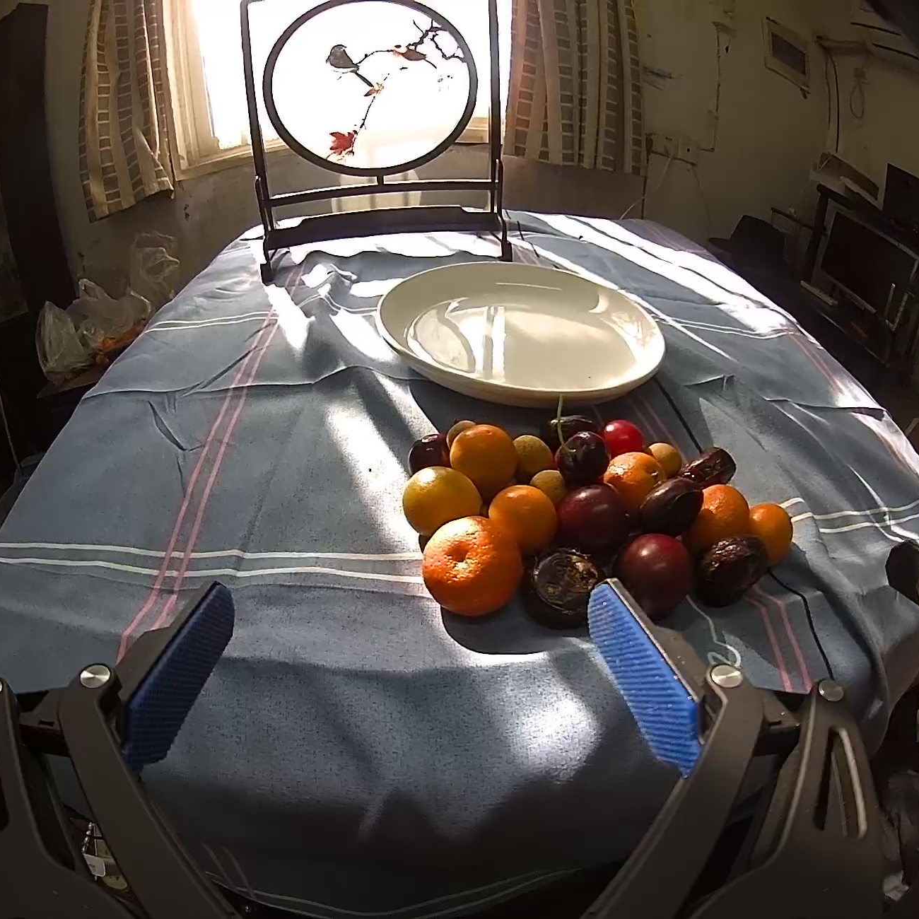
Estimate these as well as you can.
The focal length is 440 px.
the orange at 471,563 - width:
0.044 m.
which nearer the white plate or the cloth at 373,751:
The cloth.
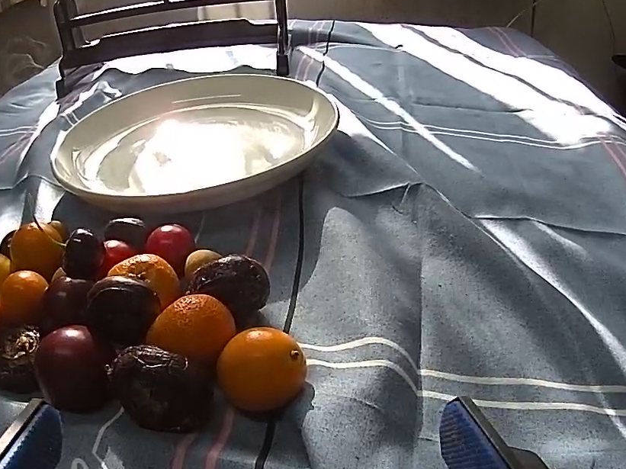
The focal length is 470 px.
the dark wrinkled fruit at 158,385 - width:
0.045 m.
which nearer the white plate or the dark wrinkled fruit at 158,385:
The dark wrinkled fruit.
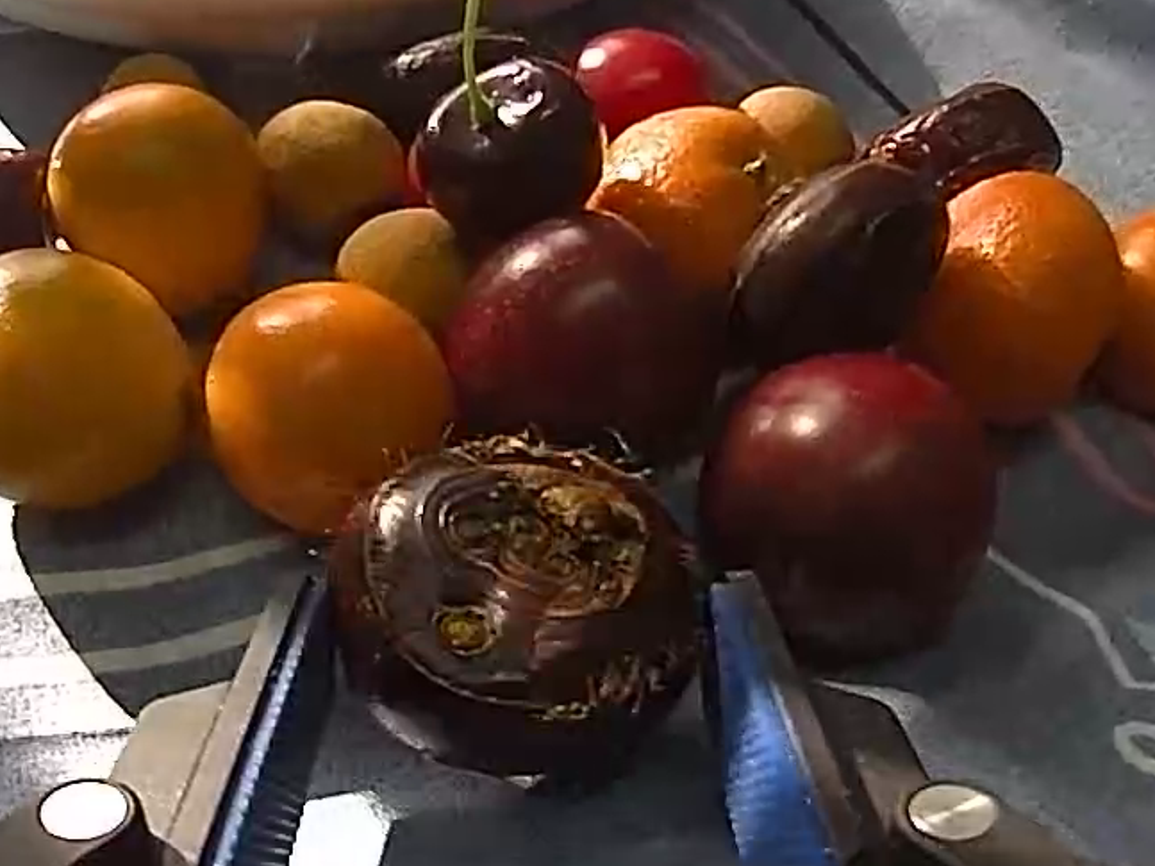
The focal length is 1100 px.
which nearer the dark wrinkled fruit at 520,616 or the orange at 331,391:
The dark wrinkled fruit.
